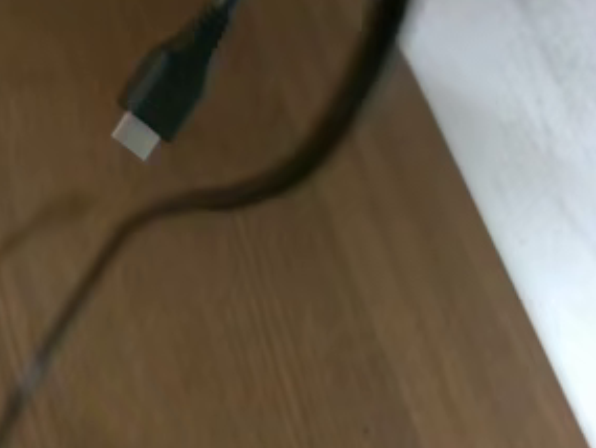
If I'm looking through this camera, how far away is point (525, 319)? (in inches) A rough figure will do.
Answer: 23in
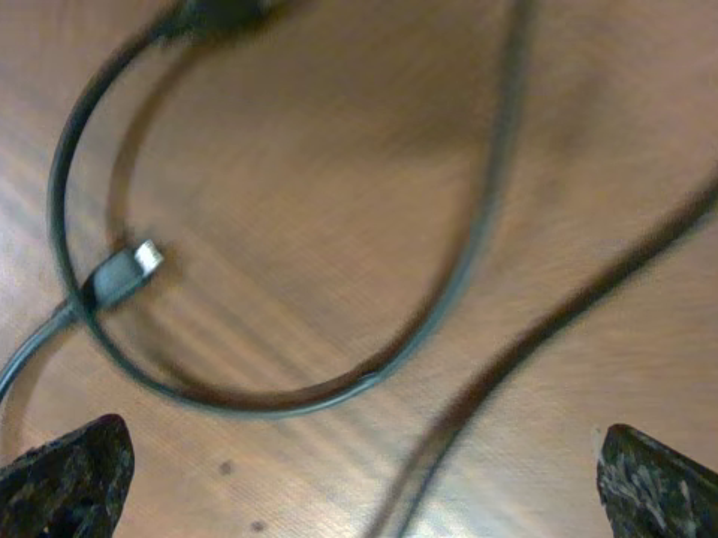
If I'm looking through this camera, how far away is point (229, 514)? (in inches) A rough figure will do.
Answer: 8in
